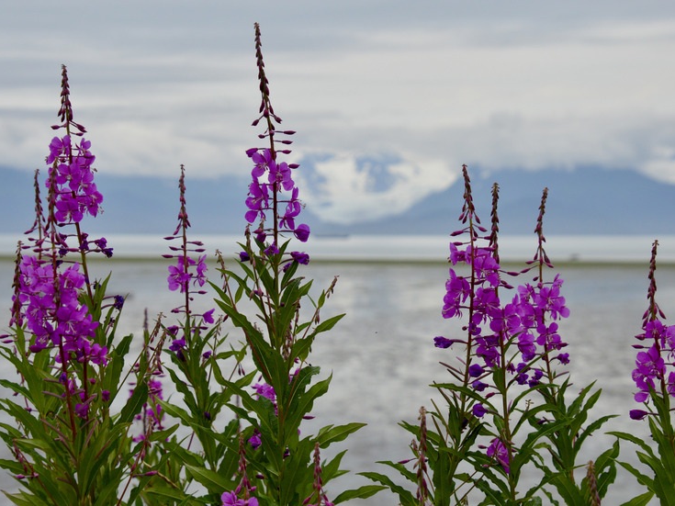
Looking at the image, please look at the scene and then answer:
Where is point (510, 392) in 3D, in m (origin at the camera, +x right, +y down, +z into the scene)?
(1.89, 1.53, 7.82)

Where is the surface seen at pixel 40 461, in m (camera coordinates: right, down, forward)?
(-1.28, 0.90, 3.07)

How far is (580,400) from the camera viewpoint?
3.39 m

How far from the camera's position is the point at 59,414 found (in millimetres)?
3029

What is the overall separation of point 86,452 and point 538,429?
1.87 m

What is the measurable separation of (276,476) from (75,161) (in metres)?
1.67

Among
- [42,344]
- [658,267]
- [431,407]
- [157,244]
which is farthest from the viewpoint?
[157,244]

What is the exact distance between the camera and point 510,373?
3.33 m

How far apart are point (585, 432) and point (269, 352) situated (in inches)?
63.0

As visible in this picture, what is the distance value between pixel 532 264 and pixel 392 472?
3.91 metres

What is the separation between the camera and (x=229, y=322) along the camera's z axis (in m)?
13.1

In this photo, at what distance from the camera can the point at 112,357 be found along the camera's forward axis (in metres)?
3.26

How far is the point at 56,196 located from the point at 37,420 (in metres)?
0.96

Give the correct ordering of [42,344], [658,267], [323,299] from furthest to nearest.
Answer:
[658,267], [323,299], [42,344]

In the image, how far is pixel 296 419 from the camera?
2.97 metres

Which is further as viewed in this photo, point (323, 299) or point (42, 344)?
point (323, 299)

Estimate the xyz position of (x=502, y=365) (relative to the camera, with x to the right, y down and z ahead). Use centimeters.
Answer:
(71, 48, 306)

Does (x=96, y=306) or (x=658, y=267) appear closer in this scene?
(x=96, y=306)

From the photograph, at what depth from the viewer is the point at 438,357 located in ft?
36.9

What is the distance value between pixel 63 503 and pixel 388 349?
9.11 metres

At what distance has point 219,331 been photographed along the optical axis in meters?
3.91

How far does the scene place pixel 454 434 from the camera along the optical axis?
3.02m

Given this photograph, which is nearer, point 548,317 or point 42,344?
point 42,344
